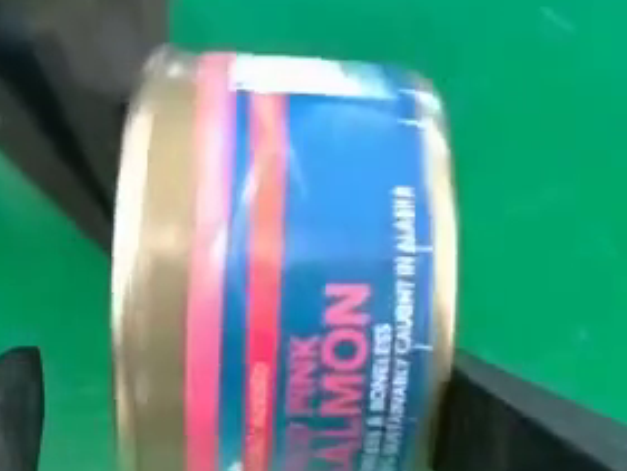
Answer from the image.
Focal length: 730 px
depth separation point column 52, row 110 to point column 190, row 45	10 cm
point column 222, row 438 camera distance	10 cm
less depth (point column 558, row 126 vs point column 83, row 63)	point column 83, row 63
